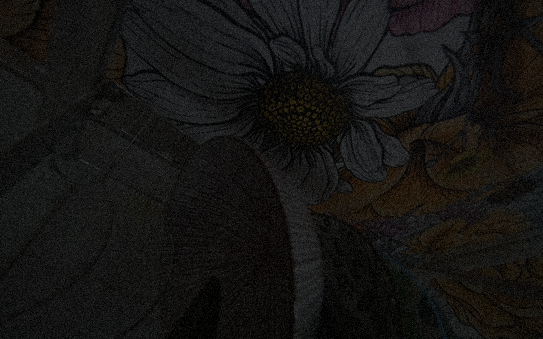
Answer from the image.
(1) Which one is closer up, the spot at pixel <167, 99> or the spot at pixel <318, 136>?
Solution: The spot at pixel <167, 99>.
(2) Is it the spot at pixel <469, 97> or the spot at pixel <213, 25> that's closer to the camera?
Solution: The spot at pixel <213, 25>.
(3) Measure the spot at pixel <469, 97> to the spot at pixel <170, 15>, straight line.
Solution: About 0.30 m.
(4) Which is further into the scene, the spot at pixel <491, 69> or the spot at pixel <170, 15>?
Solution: The spot at pixel <491, 69>.
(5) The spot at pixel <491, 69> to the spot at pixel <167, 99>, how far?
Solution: About 0.32 m.
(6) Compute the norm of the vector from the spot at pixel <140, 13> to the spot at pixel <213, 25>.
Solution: About 0.06 m.
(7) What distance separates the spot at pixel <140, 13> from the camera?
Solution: About 0.15 m.
